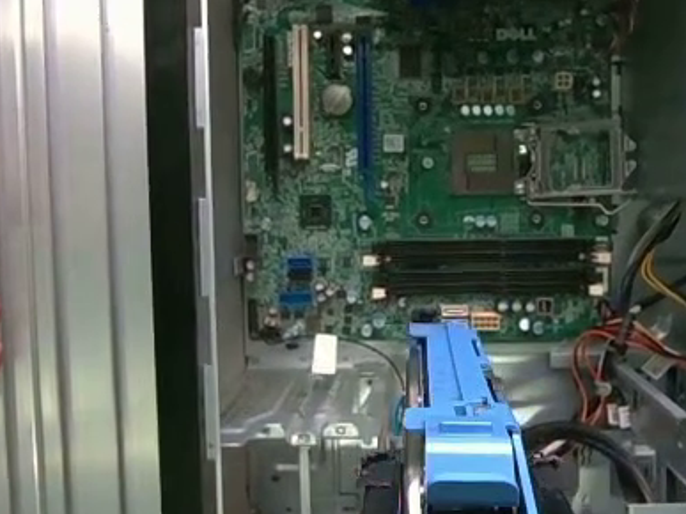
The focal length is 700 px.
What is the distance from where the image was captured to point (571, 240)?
0.45m

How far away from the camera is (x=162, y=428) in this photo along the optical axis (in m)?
0.33

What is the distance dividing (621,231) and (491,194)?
0.09 metres

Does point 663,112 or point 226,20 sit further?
point 226,20

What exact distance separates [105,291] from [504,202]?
0.927 feet

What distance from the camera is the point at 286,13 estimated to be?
458 millimetres

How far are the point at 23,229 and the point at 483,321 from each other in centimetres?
32.3

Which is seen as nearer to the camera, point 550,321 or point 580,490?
point 580,490

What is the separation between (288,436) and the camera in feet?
1.11

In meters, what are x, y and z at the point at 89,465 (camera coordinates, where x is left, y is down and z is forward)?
(0.179, 0.148, 0.518)

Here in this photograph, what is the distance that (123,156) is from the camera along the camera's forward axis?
496 millimetres

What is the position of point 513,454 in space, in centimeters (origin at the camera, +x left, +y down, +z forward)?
(-3.3, 3.8, 13.5)

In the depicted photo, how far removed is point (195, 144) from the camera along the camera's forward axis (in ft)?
1.04

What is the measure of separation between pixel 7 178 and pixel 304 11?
9.31 inches

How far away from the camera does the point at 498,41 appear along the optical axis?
1.463 feet

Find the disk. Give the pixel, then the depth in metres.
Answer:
(459, 456), 0.133 metres

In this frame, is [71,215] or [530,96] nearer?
[530,96]

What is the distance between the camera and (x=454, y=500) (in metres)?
0.13
